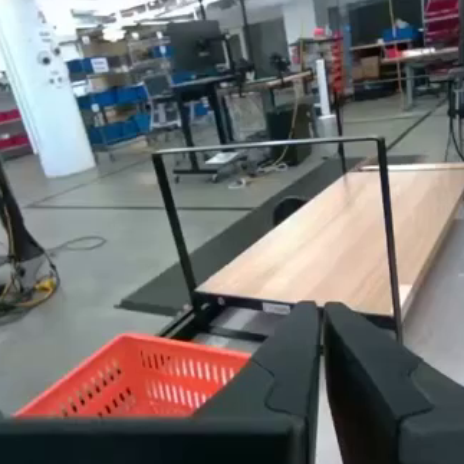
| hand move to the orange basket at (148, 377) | Left: 112 mm / down: 169 mm / forward: 207 mm |
